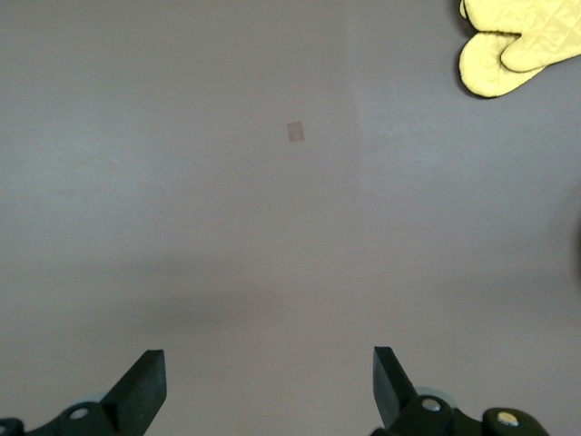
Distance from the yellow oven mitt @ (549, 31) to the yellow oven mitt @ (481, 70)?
0.103 meters.
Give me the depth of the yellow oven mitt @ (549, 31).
0.512 meters.
